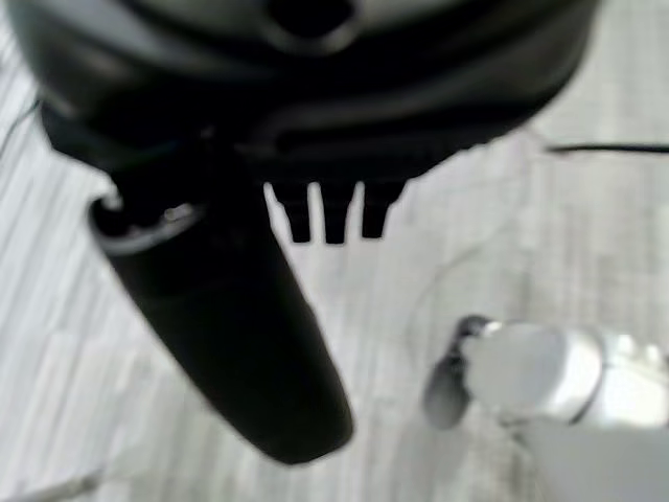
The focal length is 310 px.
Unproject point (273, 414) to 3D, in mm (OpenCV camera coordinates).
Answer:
(-20, 50, 103)

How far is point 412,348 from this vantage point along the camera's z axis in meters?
0.578

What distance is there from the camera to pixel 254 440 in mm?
124

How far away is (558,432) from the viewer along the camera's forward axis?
0.847 feet

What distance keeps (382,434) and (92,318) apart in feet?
2.306

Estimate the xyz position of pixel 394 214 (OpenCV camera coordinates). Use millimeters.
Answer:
(126, -96, 647)

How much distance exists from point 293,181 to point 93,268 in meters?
0.919

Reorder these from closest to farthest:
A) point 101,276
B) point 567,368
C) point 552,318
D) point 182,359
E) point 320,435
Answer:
point 182,359
point 320,435
point 567,368
point 552,318
point 101,276

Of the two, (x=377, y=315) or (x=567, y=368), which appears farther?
(x=377, y=315)

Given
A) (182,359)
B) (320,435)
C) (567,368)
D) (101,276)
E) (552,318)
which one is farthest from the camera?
(101,276)

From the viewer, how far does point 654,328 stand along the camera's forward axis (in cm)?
50.6

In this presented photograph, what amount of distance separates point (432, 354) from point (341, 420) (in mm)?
481

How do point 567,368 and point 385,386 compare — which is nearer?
point 567,368

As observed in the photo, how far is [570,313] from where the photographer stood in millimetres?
542

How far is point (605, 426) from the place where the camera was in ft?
0.768

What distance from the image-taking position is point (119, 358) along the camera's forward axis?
69.9cm

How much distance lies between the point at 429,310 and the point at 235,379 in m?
0.544

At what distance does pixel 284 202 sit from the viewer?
0.304 feet

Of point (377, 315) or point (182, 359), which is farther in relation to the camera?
point (377, 315)

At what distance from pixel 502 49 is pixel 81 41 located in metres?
0.064

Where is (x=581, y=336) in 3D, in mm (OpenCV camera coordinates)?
(201, 61, 254)

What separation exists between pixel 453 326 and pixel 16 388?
101.7cm

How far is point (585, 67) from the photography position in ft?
2.064
